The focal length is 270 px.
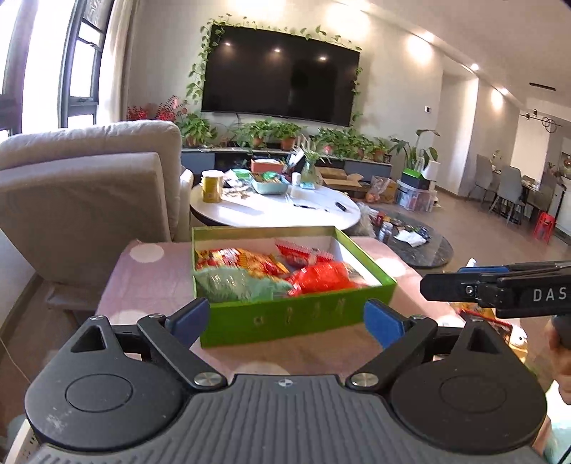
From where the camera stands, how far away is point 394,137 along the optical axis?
9.749 feet

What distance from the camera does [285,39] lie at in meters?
2.11

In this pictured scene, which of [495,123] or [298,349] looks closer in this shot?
[298,349]

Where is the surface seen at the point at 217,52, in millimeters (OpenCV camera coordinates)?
(-645, -1760, 2011)

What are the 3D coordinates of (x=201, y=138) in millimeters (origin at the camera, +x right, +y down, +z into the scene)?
(-765, -915, 2221)

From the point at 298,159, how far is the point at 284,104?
137.0 cm

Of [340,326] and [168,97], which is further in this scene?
[168,97]

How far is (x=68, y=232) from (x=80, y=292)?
0.35 m

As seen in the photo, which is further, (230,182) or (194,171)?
(194,171)

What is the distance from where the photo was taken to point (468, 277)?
0.12 m

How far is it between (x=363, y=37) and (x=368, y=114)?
959 mm

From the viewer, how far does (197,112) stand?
2243 millimetres

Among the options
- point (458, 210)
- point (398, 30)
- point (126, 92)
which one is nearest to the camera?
point (126, 92)

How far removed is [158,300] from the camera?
0.36m

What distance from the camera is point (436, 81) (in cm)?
276.8

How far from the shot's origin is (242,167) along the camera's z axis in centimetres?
242.3

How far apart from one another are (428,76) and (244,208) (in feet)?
11.05

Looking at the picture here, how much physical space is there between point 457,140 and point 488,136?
0.73m

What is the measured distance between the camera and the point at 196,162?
226.1 cm

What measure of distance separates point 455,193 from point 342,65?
295.2cm

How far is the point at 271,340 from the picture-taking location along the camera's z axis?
12.84 inches

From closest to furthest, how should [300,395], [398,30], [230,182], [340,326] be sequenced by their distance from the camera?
1. [300,395]
2. [340,326]
3. [230,182]
4. [398,30]

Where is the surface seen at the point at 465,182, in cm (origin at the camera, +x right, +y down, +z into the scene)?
(306.6, -97.4, 373.5)
